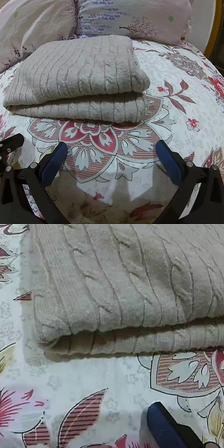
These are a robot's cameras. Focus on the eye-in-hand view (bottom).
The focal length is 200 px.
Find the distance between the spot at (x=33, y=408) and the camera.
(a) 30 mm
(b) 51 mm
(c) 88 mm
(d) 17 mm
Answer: c
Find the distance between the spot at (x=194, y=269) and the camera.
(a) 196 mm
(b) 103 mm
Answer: b
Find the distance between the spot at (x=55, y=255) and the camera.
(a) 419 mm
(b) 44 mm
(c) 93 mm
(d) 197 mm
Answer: c
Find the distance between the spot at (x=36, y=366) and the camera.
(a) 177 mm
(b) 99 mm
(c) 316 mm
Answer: b
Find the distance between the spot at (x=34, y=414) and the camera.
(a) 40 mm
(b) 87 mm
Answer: b
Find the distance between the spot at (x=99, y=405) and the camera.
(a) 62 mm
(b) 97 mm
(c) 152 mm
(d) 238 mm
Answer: b
